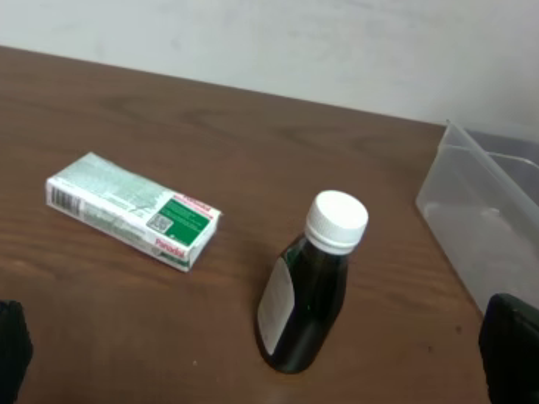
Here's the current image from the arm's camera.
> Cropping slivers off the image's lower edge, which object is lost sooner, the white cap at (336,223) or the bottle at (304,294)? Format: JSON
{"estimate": "the bottle"}
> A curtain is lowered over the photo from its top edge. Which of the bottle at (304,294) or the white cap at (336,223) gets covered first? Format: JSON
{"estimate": "the white cap"}
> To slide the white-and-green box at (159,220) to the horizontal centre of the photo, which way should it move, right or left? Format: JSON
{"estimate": "right"}
